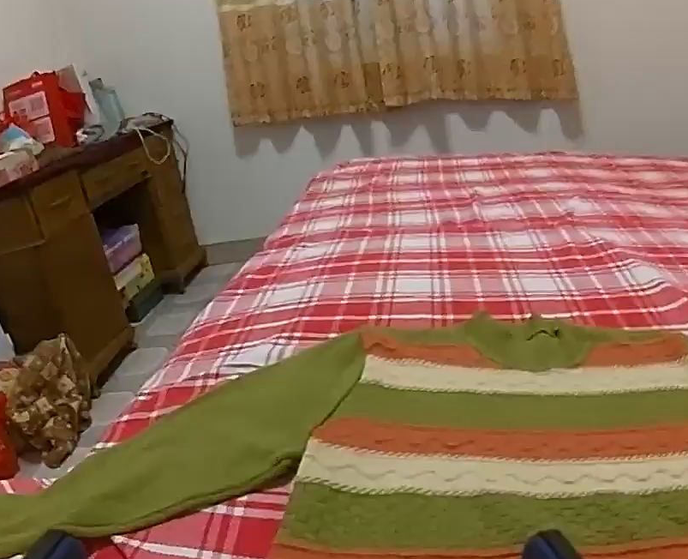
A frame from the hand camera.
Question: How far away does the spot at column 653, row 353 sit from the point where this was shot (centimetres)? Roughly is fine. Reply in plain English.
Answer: Estimated at 46 centimetres.

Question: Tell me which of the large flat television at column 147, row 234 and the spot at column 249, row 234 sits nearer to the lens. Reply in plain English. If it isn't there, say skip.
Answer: skip

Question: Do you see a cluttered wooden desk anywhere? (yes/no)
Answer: Yes

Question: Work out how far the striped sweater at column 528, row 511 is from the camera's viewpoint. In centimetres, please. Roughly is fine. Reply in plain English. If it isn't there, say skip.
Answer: Approximately 31 centimetres.

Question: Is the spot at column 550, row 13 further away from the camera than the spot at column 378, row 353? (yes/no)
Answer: Yes

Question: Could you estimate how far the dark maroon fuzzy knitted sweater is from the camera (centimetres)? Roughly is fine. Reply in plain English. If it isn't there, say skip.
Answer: skip

